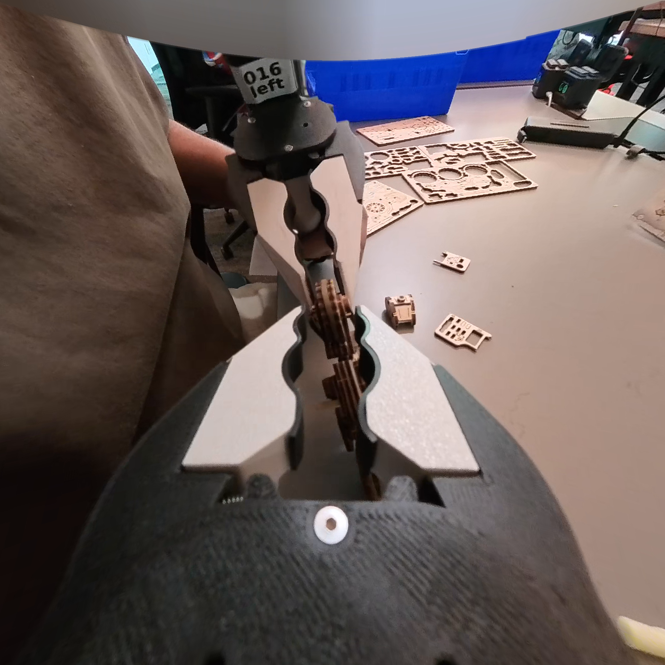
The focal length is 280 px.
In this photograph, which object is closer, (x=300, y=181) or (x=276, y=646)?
(x=276, y=646)

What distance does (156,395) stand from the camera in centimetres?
17.3

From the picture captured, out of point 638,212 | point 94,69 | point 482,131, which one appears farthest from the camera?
point 482,131

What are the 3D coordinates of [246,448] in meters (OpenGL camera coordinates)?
(-0.021, -0.028, -0.067)

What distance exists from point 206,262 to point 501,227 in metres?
0.43

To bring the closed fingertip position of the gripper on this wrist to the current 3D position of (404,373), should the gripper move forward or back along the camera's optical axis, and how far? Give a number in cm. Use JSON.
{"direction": "back", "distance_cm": 6.3}

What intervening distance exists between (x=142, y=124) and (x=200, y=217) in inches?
9.89

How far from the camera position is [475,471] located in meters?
0.06

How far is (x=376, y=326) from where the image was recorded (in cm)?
11.4

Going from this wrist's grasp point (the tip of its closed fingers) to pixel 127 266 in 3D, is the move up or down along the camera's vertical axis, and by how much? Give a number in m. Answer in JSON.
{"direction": "up", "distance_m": 0.022}

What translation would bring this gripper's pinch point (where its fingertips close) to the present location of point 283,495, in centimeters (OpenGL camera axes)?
(-2.9, -11.1, -1.3)

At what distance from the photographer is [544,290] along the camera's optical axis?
0.27 m

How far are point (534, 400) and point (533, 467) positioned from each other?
0.549ft

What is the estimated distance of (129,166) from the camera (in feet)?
0.54

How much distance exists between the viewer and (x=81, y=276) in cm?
12.9

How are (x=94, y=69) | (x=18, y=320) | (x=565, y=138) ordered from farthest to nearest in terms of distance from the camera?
(x=565, y=138) > (x=94, y=69) > (x=18, y=320)

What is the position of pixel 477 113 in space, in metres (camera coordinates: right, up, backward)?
(0.308, 0.465, -0.593)

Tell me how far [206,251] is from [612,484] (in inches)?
21.07

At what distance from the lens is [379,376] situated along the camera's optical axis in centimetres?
8.9

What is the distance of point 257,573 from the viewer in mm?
44

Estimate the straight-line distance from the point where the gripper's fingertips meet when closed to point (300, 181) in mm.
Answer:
112

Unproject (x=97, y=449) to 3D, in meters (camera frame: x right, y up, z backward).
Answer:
(-0.102, -0.051, -0.122)

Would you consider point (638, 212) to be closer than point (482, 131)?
Yes

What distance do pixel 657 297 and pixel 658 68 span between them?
239.9 cm

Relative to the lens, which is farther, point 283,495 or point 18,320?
point 283,495

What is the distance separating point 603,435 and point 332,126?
0.888 ft

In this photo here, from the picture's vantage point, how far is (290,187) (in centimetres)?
20.5
